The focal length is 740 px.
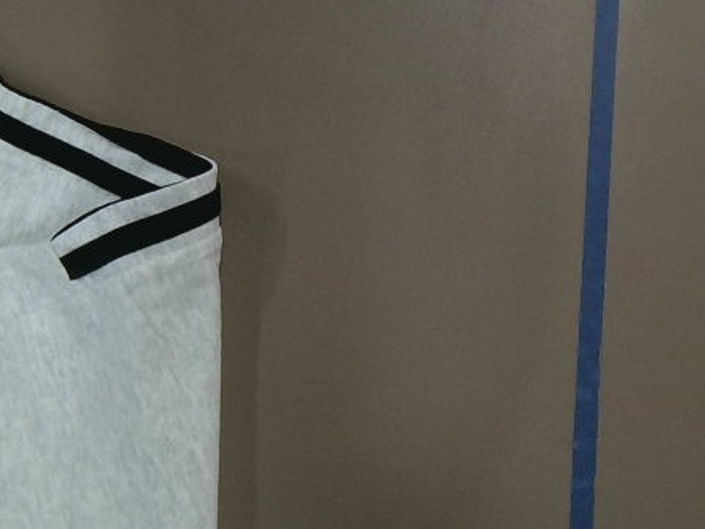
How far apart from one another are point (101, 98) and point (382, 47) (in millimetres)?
132

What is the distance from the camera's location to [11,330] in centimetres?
33.0

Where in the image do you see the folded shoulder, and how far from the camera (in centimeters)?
(2, 159), 33.7 centimeters

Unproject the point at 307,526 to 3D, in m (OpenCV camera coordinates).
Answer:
(-0.019, 0.114, 0.323)

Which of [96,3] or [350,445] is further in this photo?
[96,3]

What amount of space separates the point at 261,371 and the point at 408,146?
4.73 inches

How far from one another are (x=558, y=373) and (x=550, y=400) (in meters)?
0.012

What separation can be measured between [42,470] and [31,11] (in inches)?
8.33

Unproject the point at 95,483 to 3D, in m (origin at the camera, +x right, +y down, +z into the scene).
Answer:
(-0.111, 0.095, 0.322)

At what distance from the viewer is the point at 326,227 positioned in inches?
13.03

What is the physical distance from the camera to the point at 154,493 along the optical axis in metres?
0.311

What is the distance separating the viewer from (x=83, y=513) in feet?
1.060

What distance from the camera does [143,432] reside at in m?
0.309

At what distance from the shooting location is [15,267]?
330 mm

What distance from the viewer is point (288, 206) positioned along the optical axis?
0.333 meters

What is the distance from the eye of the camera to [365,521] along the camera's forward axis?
321mm
